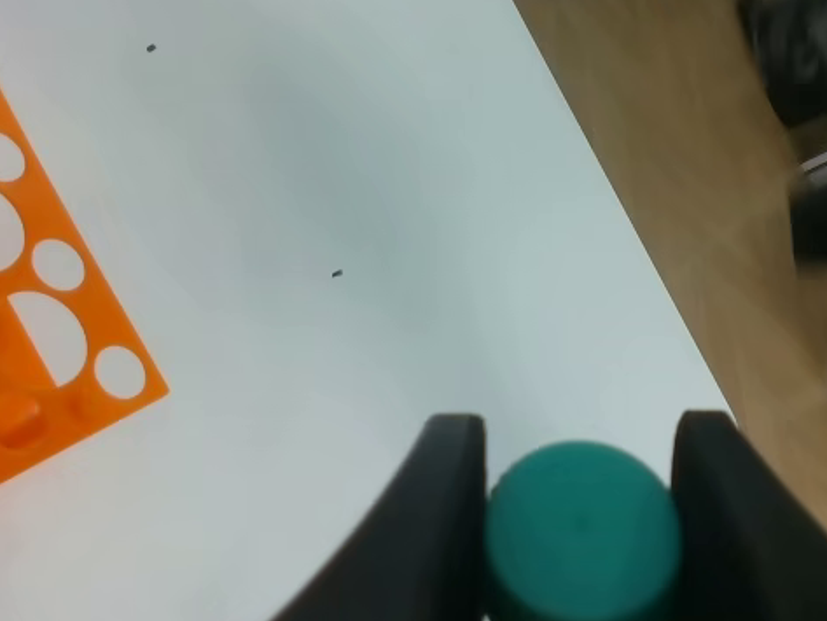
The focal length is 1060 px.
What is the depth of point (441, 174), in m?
0.557
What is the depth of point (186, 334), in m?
0.382
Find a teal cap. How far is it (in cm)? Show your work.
Position in the image: (583, 541)
Edge pixels: (485, 542), (679, 542)
Apparent size = 679 - 485 = 194 px
Real size ≈ 1.9 cm
Depth = focal length * real size / apparent size = 1060 * 1.9 / 194 = 10.4 cm
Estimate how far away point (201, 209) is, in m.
0.413
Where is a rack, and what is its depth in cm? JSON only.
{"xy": [49, 331], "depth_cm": 33.9}
